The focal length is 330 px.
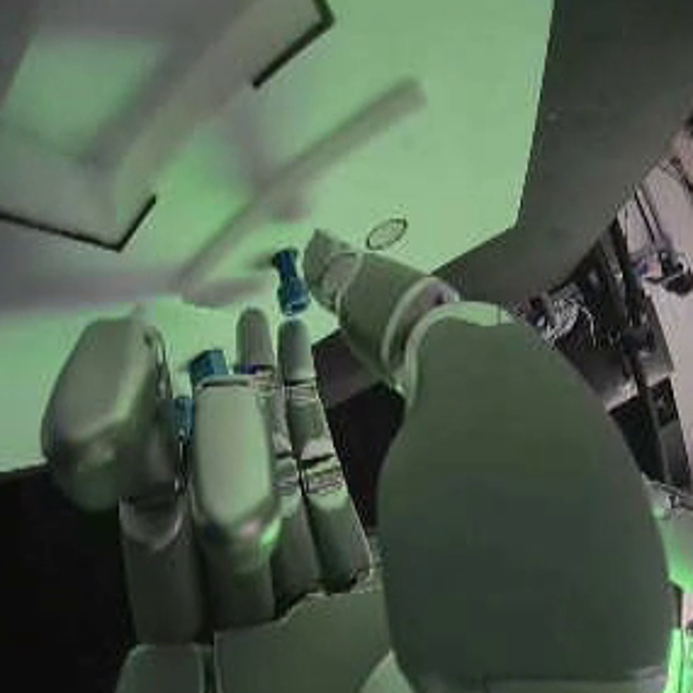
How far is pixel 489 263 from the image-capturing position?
29.5cm

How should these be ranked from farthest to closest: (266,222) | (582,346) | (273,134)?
1. (582,346)
2. (266,222)
3. (273,134)

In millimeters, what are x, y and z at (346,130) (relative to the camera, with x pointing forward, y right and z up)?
(99, -1, 56)

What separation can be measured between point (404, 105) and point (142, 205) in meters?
0.08

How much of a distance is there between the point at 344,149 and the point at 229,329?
10.8 centimetres

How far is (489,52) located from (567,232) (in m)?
0.28

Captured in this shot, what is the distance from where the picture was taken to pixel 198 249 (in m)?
0.12

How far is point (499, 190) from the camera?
0.17 meters

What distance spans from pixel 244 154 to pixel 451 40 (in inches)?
2.63

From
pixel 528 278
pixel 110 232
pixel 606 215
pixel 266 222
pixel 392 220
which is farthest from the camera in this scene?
pixel 528 278

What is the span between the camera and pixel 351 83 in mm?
85

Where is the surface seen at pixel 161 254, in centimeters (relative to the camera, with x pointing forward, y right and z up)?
(11.1, -6.8, 2.8)

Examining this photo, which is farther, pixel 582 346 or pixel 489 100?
pixel 582 346

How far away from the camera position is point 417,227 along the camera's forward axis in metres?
0.17

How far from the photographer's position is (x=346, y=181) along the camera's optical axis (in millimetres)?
119

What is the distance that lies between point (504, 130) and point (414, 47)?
0.07m

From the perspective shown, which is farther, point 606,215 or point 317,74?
point 606,215

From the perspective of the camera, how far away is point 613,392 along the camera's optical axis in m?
1.14

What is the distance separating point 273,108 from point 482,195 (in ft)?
0.44

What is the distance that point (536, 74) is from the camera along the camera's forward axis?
10.0cm

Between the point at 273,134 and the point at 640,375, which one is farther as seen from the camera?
the point at 640,375

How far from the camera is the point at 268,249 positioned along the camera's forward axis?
13.4 centimetres

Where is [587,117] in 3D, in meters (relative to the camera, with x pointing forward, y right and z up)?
(0.133, 0.125, 0.104)
